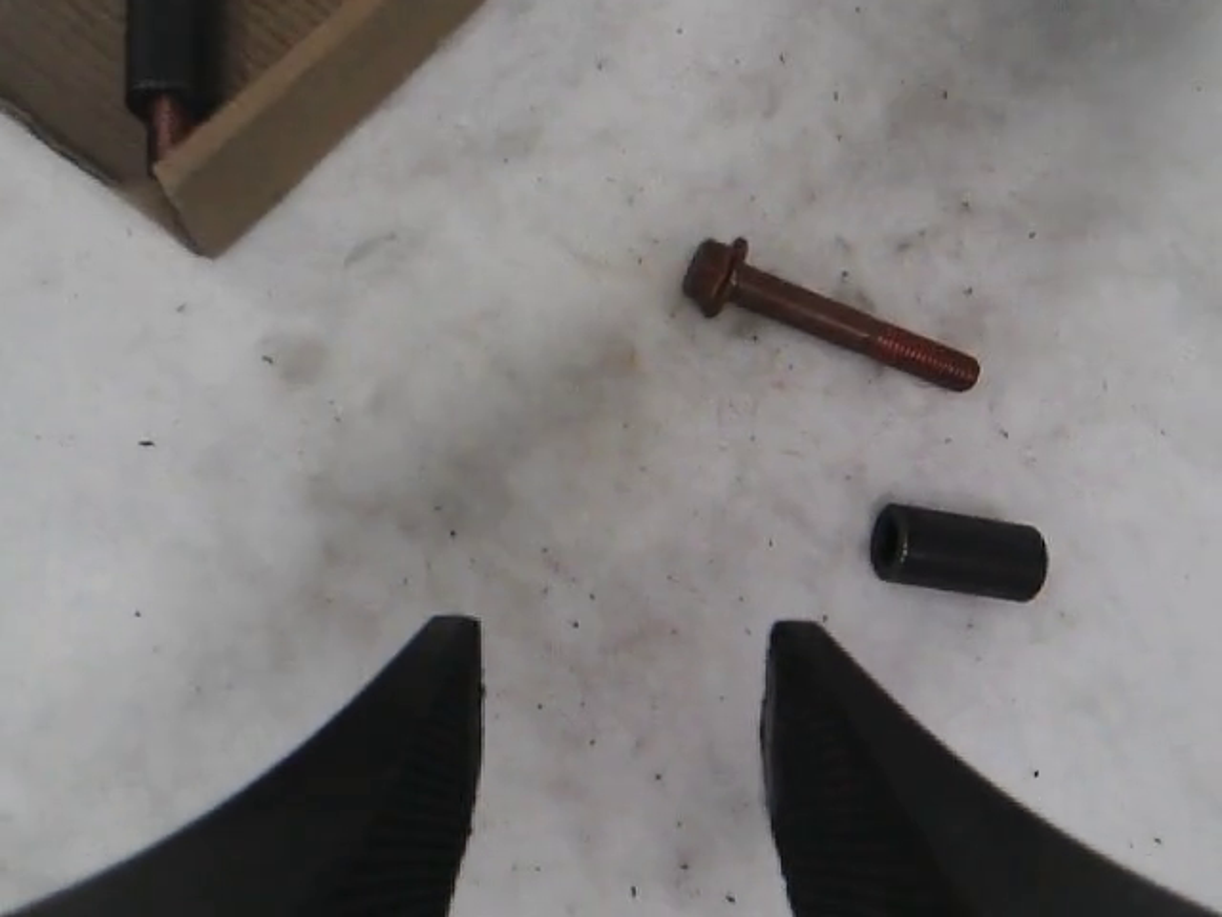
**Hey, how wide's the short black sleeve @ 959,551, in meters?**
0.017 m.

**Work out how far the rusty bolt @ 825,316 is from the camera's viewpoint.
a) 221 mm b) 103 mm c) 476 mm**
a) 221 mm

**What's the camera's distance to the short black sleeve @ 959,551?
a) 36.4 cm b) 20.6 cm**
b) 20.6 cm

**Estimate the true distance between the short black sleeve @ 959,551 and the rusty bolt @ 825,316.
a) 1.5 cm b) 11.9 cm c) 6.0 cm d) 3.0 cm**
c) 6.0 cm

